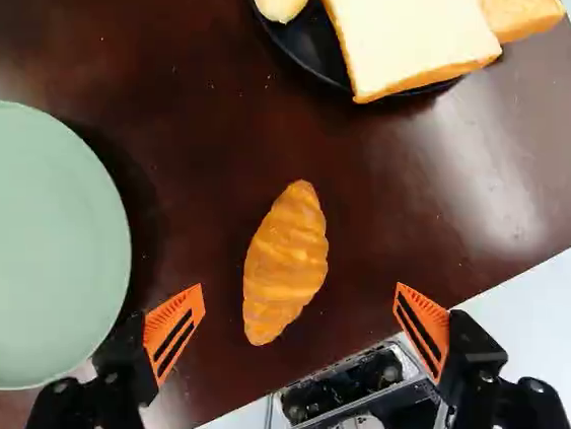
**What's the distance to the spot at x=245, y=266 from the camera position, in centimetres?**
19.4 centimetres

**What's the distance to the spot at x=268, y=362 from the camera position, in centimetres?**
22.1 centimetres

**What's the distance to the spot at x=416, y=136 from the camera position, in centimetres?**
22.7 centimetres

